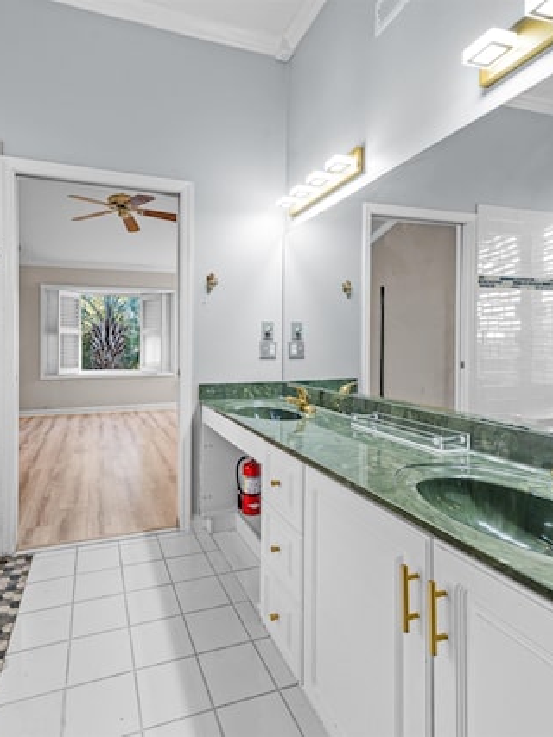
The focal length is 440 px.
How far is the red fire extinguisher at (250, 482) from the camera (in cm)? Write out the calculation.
Edge pixels: (249, 457), (249, 516)
Physical size ≈ 33.5 cm
Apparent size = 516 − 457 = 59 px
Depth = focal length × physical size ÷ apparent size = 440 × 33.5 ÷ 59 = 249.8 cm
